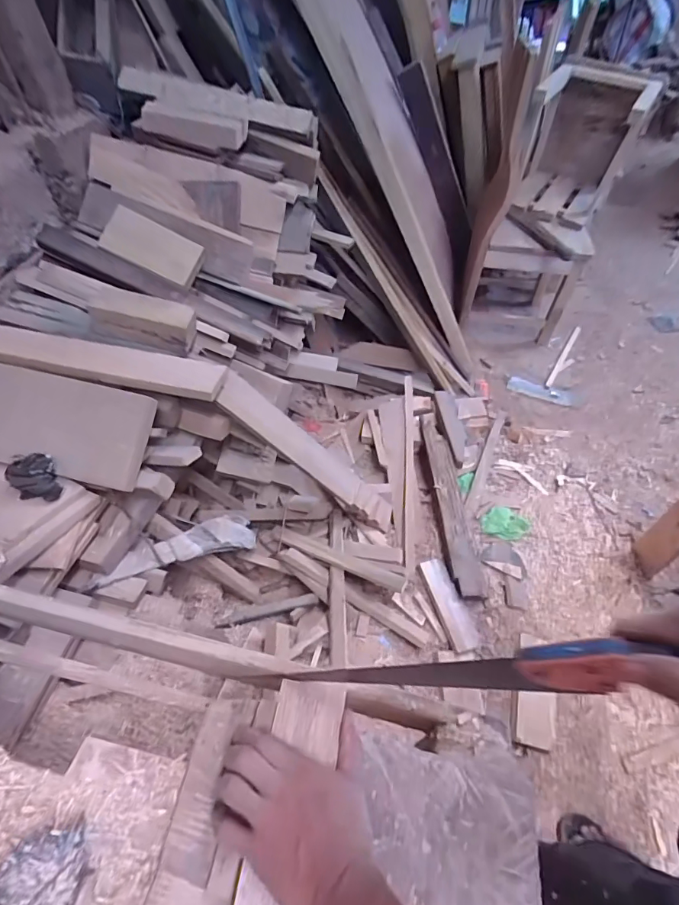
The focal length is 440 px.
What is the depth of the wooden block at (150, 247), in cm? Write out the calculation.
Endpoints: (106, 223), (198, 272)
Actual size ≈ 24.7 cm
Size in pixels = sqrt((198 - 106)^2 + (272 - 223)^2) = 104 px
Distance = focal length * actual size / size in pixels = 440 * 24.7 / 104 = 104.5 cm
